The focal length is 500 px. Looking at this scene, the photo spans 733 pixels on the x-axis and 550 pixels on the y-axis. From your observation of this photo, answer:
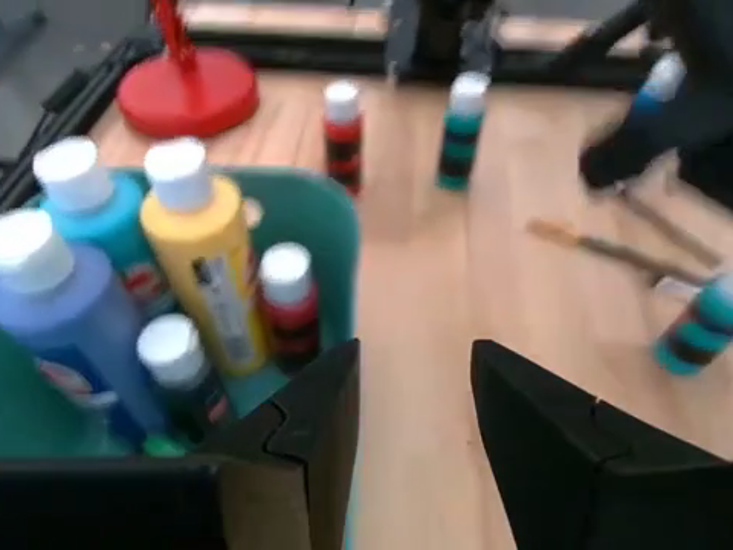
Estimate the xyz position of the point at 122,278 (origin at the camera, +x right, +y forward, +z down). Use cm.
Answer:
(-12.4, 25.3, 0.2)

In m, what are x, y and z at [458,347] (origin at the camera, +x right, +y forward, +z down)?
(0.066, 0.355, 0.052)

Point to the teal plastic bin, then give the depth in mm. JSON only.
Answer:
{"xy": [324, 251], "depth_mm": 319}

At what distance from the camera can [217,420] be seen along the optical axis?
285mm

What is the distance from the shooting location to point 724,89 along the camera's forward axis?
20.2 centimetres

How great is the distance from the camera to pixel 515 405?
0.079 metres

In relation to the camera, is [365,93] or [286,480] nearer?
[286,480]

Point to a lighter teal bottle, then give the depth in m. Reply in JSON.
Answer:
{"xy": [95, 207], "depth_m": 0.233}

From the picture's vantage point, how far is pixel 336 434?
7.8cm

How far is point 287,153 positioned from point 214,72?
14.1cm

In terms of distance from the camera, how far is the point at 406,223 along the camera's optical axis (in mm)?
436

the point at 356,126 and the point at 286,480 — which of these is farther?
the point at 356,126

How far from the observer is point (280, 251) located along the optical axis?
0.274 metres

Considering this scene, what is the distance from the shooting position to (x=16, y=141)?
1884mm

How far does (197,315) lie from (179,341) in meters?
0.044

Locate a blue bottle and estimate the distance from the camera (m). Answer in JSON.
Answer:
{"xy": [74, 344], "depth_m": 0.211}

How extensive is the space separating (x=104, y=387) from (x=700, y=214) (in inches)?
19.46

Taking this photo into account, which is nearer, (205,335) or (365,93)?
(205,335)

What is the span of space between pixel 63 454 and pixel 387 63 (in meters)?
0.495

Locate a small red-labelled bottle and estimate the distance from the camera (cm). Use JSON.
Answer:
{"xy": [289, 298], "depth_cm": 27.4}

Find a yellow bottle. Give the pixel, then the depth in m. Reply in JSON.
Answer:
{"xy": [206, 275], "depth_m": 0.252}

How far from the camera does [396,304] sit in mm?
379
